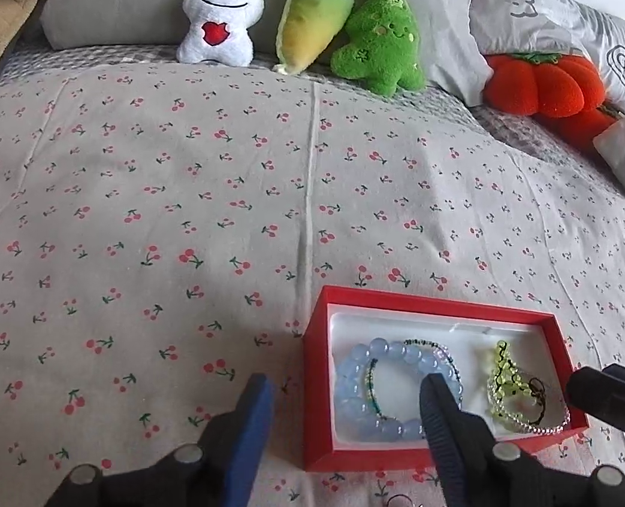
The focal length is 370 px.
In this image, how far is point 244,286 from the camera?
248 millimetres

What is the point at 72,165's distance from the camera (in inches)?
11.48

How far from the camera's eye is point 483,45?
2.346 ft

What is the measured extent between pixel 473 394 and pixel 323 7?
1.739 ft

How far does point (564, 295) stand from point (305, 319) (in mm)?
294

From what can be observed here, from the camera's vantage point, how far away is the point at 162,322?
0.710ft

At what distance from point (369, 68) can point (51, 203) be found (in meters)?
0.47

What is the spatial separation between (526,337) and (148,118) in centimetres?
38.5

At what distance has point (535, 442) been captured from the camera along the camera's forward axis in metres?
0.17

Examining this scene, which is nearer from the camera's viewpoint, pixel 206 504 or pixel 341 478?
pixel 206 504

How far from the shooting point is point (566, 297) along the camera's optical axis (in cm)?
33.4

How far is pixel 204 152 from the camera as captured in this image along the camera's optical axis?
324mm

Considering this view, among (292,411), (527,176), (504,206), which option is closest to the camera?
(292,411)

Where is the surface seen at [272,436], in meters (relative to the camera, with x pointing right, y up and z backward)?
(-0.024, -0.101, -0.187)

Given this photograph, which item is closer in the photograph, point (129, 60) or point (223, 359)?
point (223, 359)

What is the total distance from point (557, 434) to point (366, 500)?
0.12 meters

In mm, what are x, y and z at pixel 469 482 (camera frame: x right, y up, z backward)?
(33, -49, -63)

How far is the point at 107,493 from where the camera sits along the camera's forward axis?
0.199 feet

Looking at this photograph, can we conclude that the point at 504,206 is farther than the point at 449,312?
Yes

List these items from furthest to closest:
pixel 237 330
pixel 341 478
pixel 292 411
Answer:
pixel 237 330 → pixel 292 411 → pixel 341 478

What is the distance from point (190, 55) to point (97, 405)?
0.48 metres

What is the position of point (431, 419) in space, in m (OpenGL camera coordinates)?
(0.035, -0.049, -0.097)

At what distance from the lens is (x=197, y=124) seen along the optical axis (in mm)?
337
